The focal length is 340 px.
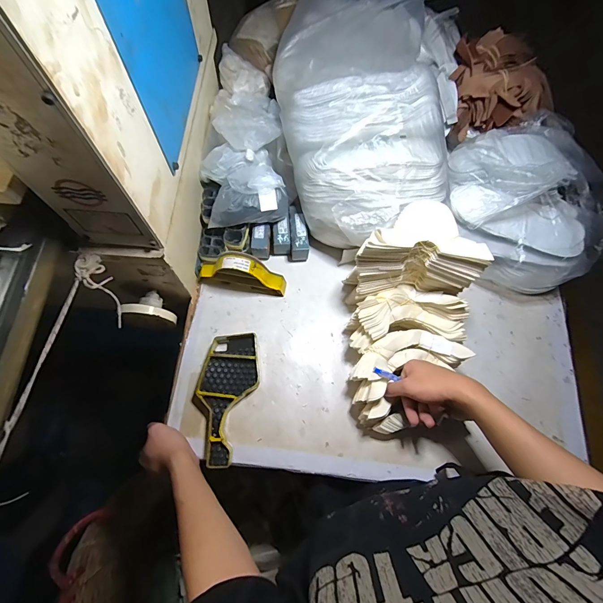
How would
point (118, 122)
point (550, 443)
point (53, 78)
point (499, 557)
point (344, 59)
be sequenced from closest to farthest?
1. point (53, 78)
2. point (499, 557)
3. point (118, 122)
4. point (550, 443)
5. point (344, 59)

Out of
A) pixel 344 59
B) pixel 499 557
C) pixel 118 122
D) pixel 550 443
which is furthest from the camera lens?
pixel 344 59

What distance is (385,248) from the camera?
47.3 centimetres

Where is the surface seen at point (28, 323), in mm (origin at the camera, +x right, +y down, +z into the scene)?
(-331, 27, 409)

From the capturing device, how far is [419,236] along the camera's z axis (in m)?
0.53

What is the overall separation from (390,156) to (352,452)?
1.599ft

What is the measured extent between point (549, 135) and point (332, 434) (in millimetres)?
687

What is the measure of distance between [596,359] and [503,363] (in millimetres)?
1577

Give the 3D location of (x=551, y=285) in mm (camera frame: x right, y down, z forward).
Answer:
(465, -30, 627)

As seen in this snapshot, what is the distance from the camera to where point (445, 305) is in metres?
0.55

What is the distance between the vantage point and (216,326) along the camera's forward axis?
2.070 feet

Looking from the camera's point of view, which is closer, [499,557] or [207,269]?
[499,557]

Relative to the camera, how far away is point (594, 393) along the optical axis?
1728mm

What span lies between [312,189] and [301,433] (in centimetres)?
41.8

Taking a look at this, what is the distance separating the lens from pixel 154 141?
0.42m

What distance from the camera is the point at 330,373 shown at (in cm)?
61.1

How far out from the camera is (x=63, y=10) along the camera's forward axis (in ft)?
0.82

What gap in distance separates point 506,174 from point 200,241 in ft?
1.80

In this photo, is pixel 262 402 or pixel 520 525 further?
pixel 262 402

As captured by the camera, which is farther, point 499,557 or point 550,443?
point 550,443

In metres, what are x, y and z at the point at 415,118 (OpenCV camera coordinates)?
(0.182, -0.291, 0.536)

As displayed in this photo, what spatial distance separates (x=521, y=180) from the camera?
549 millimetres

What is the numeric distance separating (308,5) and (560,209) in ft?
2.08
